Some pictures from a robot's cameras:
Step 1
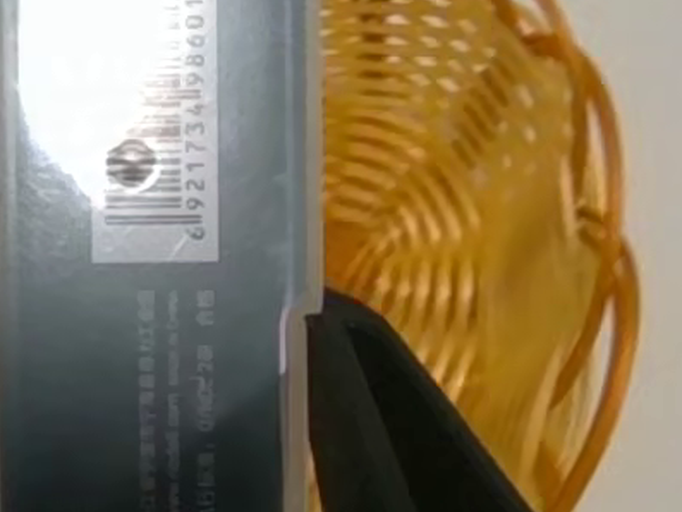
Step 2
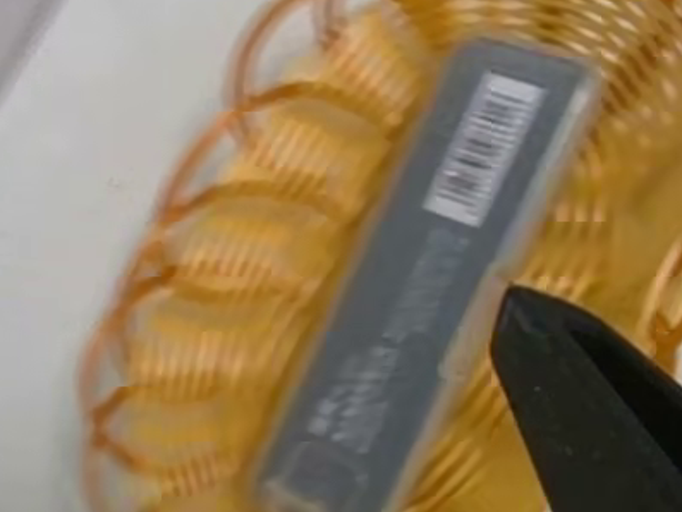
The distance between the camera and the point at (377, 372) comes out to twenty-six centimetres.
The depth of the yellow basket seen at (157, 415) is twenty-seven centimetres.
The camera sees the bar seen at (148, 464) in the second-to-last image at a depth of eleven centimetres.
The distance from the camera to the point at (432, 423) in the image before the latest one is ten centimetres.
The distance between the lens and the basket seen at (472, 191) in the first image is nineteen centimetres.
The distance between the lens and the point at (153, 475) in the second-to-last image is eleven centimetres.
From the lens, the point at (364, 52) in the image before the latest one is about twenty centimetres away.
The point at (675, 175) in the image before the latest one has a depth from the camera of twenty-two centimetres.
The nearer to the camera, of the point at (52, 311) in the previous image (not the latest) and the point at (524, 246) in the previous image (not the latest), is the point at (52, 311) in the previous image (not the latest).
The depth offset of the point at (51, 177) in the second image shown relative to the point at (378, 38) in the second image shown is six centimetres.
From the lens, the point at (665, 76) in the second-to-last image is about twenty-two centimetres away.
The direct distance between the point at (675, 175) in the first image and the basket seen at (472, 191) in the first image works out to five centimetres.
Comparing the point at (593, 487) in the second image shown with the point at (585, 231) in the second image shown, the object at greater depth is the point at (585, 231) in the second image shown.
